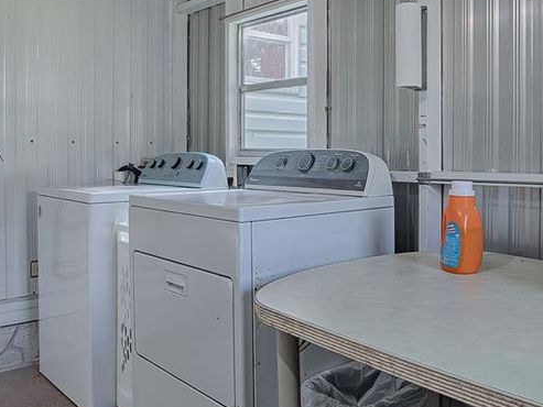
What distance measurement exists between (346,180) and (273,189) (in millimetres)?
431

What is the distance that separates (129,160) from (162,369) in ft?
5.78

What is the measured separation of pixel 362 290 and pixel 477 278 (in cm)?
36

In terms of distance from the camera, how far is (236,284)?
5.93 feet

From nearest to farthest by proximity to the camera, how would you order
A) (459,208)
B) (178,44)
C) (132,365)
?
1. (459,208)
2. (132,365)
3. (178,44)

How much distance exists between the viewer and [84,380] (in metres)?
2.80

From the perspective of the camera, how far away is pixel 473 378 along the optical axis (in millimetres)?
918

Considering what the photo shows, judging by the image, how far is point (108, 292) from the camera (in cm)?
273

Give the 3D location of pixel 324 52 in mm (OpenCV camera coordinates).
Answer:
(259, -734, 2749)

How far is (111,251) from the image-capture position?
2.73 m

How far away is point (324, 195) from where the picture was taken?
221 centimetres

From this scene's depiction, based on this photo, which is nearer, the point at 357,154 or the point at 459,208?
the point at 459,208

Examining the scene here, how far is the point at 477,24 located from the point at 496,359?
5.08 feet

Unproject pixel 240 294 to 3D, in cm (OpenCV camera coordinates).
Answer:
(-9, 27, 180)

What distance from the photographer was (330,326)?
4.00ft

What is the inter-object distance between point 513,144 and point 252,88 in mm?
1737

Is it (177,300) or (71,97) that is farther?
(71,97)

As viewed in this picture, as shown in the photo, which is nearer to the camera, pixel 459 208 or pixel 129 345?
pixel 459 208

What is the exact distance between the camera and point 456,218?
5.33 ft

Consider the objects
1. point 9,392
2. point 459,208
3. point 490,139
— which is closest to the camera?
point 459,208

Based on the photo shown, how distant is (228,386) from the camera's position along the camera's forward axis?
1914 mm

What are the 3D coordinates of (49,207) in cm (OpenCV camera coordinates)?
(-108, 1, 303)

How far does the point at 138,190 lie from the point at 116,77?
1064 mm
